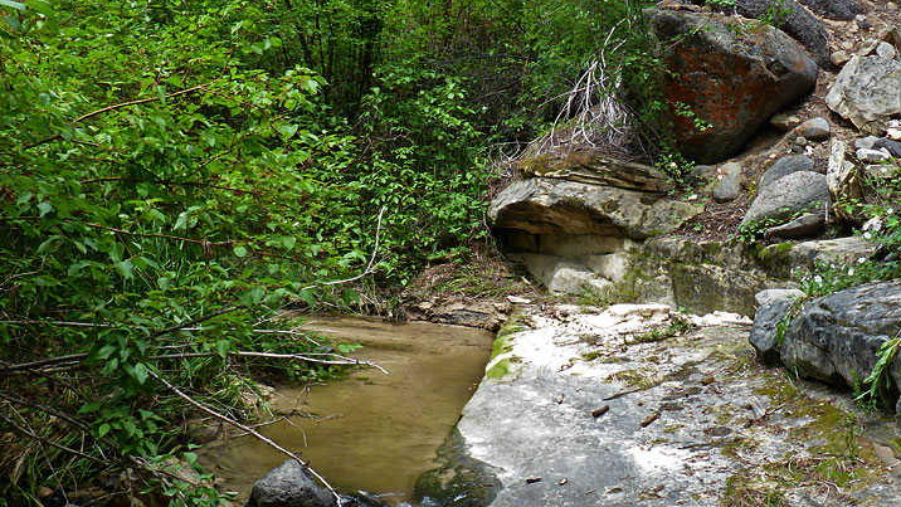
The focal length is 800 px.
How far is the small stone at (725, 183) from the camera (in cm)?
668.8
